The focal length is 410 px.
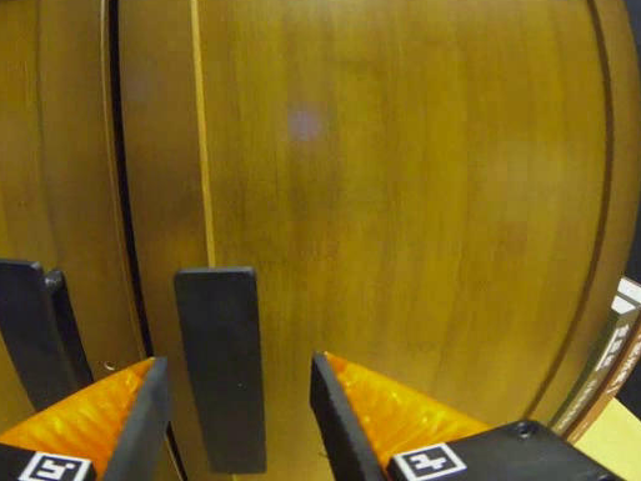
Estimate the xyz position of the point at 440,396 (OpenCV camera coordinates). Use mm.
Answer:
(77, 108, 220)

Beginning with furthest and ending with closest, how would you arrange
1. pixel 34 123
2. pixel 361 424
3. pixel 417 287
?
1. pixel 417 287
2. pixel 34 123
3. pixel 361 424

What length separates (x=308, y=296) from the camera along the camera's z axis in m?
0.178

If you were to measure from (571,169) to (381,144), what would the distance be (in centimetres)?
11.0

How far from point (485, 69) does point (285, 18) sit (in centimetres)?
9.1

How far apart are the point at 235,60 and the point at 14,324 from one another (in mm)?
150

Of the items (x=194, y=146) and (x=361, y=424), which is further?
(x=194, y=146)

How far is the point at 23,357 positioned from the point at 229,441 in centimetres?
10.7

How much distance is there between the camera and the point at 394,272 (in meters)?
0.180

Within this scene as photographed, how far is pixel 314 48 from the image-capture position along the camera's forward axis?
0.140 m

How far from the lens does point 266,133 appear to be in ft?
0.489

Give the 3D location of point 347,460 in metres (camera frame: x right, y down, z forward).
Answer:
(0.011, 0.067, 0.093)

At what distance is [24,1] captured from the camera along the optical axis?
10.5 centimetres

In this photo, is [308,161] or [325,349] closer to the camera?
[308,161]

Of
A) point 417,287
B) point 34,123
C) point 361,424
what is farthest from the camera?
point 417,287

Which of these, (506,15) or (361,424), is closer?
(361,424)

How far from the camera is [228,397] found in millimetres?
165

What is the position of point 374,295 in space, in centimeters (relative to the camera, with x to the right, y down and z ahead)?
(2.5, 2.9, 18.3)

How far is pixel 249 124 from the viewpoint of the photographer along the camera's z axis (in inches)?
5.77

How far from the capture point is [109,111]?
0.133m

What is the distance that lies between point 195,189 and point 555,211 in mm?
177

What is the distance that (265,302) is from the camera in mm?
176

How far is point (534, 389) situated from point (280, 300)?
20.5 cm
